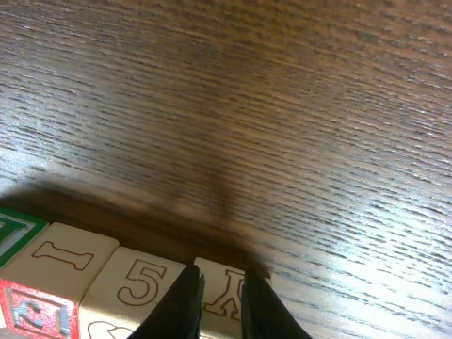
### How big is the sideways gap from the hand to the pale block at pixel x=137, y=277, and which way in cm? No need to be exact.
That's 3 cm left.

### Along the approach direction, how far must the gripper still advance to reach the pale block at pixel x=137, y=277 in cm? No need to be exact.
Roughly 1 cm.

